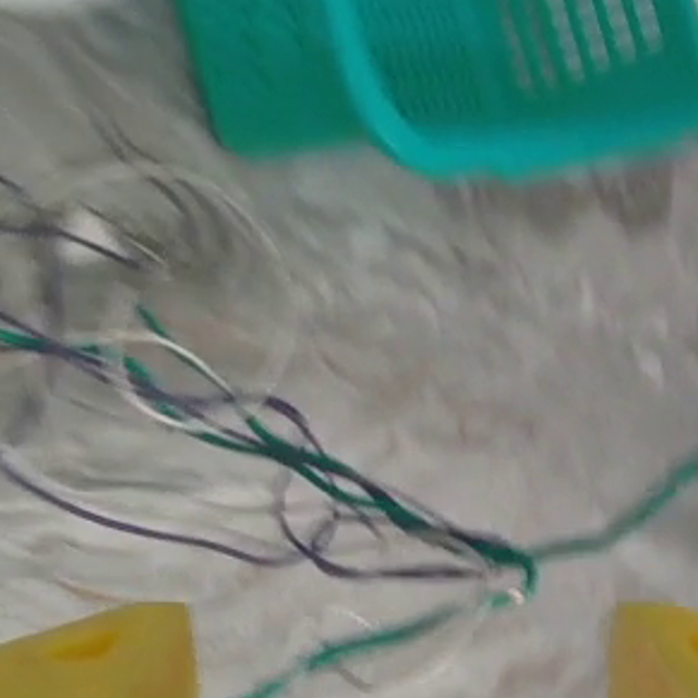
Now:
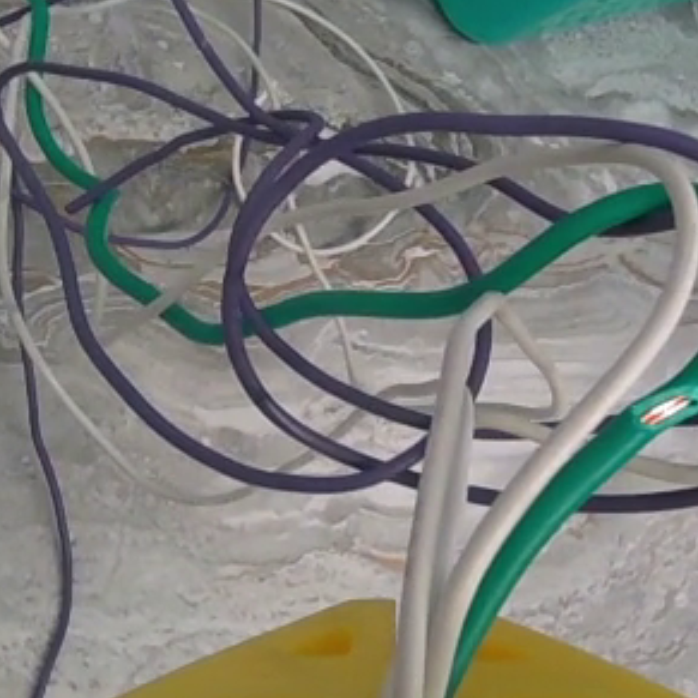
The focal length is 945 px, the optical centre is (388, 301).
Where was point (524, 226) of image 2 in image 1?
[246, 318]
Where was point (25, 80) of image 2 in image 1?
moved
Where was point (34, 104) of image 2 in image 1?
moved
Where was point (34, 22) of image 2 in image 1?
moved
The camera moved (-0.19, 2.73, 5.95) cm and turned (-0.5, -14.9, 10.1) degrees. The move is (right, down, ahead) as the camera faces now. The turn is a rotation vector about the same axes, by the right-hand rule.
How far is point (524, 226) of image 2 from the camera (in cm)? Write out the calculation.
Match in image 1: (246, 318)
Lens distortion: small
With the camera's turn undone = (246, 318) rotated by (0.5, 14.9, -10.1) degrees = (496, 313)
Disparity in y = 313 - 226 = 87 px
Pixels from centre = 313 - 301 = 12 px
Depth = (focal length × move down - pixels from centre × move ahead) / disparity = (945 × 2.73 - 12 × 5.95) / 87 = (2579.85 - 71.4) / 87 = 2508.45 / 87 = 28.8 cm
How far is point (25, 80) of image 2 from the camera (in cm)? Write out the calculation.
Match in image 1: it moved, so can't triangulate
Depth by eye ≈ 22.9 cm
